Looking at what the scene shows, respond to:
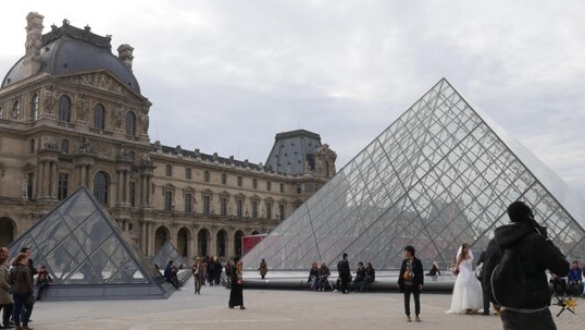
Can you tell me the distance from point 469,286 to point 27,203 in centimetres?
4090

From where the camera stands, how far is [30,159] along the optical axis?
46.2 meters

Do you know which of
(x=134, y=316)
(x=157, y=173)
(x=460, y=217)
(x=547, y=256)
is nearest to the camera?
(x=547, y=256)

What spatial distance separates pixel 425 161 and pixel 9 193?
36.8m

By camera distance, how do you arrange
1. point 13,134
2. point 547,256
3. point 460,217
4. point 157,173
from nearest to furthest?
point 547,256
point 460,217
point 13,134
point 157,173

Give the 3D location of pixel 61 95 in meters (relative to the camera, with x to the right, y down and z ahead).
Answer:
(-19.19, -5.78, 46.93)

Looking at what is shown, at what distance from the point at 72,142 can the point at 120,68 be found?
9.81 m

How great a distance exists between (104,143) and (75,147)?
2.87 m

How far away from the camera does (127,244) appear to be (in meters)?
16.1

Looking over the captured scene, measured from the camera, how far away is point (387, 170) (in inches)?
853

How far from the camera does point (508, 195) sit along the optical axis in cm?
1751

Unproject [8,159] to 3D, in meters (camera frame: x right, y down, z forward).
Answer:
(-22.97, -0.44, 45.48)

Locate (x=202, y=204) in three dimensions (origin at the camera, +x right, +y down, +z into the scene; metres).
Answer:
(-10.16, 4.44, 64.37)

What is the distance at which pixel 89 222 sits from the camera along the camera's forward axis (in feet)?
52.7

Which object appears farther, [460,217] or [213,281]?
[213,281]

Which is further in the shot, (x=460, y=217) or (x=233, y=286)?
(x=460, y=217)

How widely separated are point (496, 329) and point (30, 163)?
44.9 m

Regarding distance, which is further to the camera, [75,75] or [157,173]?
[157,173]

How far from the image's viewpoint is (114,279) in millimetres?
15025

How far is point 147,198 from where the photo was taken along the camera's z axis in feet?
175

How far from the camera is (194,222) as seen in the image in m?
61.3

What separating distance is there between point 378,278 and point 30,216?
3545 centimetres

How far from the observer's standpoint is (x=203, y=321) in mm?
9561
